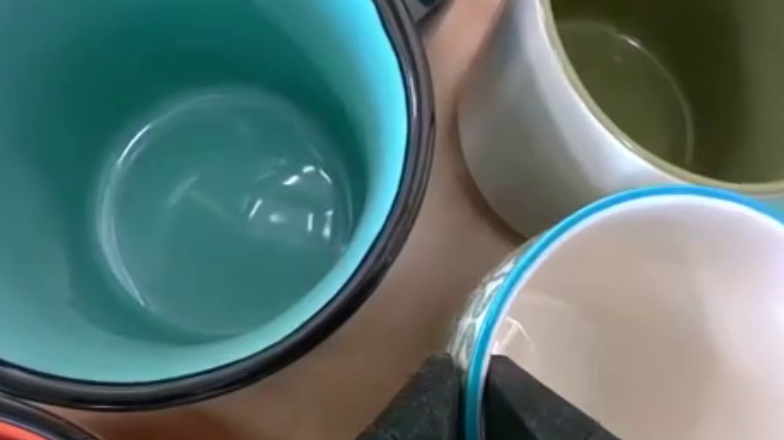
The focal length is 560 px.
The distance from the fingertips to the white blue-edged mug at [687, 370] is 68 millimetres.
